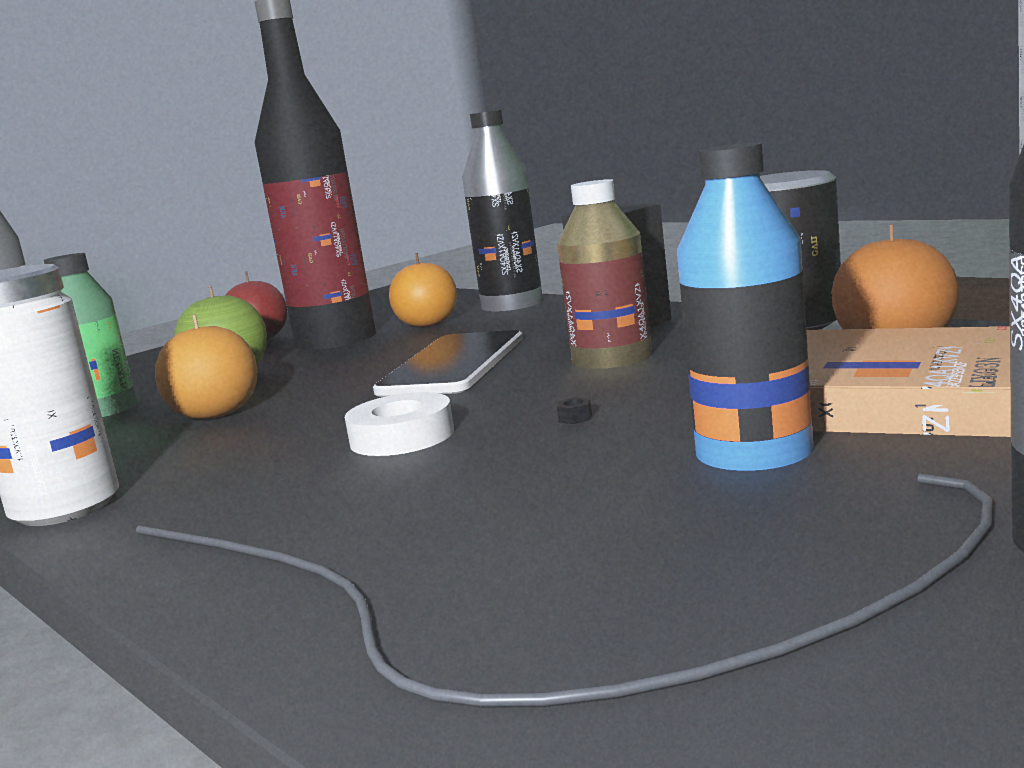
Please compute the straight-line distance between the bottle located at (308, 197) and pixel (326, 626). Straight line: 0.553 metres.
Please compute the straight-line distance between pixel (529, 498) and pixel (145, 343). Straight line: 4.478 metres.
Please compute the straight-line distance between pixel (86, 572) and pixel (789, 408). Straight line: 0.351 metres.
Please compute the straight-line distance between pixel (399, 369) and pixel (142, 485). Straight line: 0.222 metres.
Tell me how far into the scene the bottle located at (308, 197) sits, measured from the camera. About 0.891 metres from the camera.
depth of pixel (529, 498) Approximately 0.514 metres.
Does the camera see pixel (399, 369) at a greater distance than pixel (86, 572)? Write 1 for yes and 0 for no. 1
